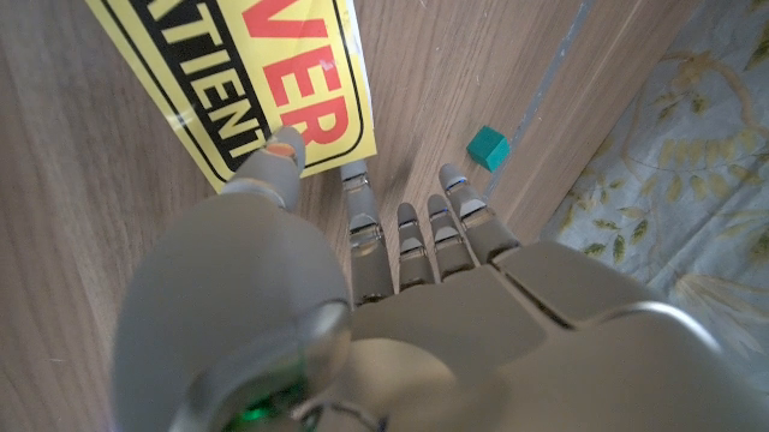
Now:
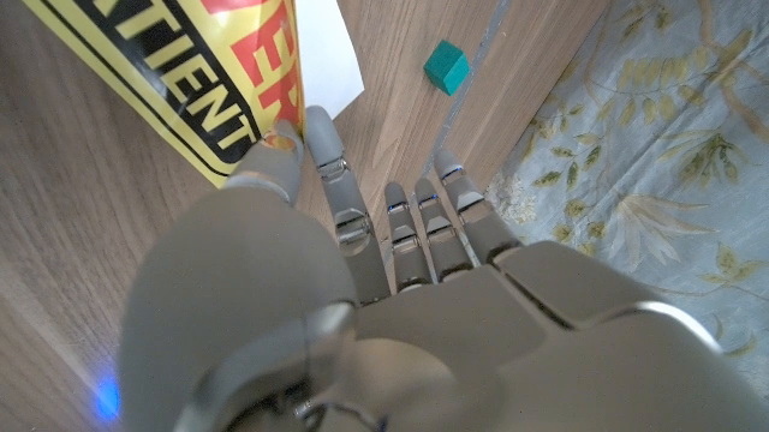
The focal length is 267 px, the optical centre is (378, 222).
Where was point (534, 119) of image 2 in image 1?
[571, 190]
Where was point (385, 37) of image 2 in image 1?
[435, 125]
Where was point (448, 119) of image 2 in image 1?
[487, 190]
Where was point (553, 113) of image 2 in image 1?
[591, 185]
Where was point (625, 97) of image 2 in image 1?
[669, 174]
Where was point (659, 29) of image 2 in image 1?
[696, 113]
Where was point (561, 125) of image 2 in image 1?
[601, 197]
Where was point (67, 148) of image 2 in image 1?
[181, 212]
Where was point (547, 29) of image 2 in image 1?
[580, 113]
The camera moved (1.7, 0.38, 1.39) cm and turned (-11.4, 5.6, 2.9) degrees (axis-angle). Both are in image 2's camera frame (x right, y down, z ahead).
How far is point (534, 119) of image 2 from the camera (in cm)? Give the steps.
Match in image 1: (571, 190)
Lens distortion: small, but non-square pixels can throw off triangulation
Depth by eye ≈ 47.2 cm
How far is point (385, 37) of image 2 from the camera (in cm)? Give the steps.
Match in image 1: (435, 125)
Lens distortion: small, but non-square pixels can throw off triangulation
Depth by eye ≈ 19.6 cm
